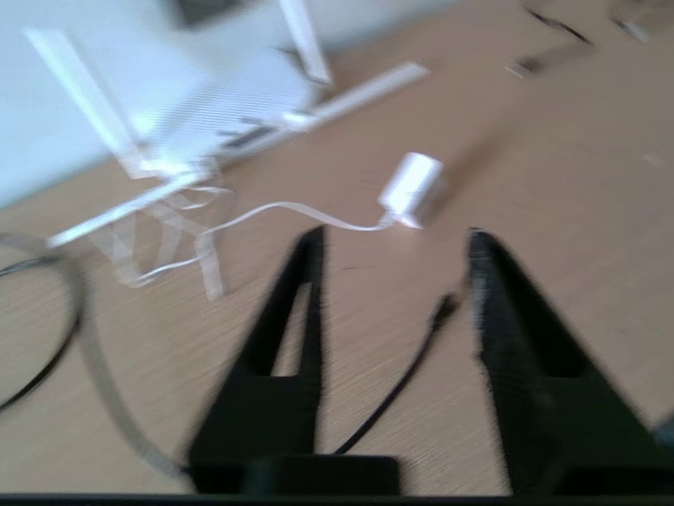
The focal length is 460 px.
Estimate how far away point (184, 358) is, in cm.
41.2
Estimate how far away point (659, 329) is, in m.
0.353
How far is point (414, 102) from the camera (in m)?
0.517
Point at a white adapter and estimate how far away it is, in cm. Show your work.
Location: (410, 197)
Endpoints: (395, 220), (433, 159)
Span in pixels = √((433 - 395)² + (220 - 159)²) = 72 px
Physical span ≈ 6.3 cm
Depth = focal length × physical span / span in pixels = 460 × 6.3 / 72 = 40.2 cm
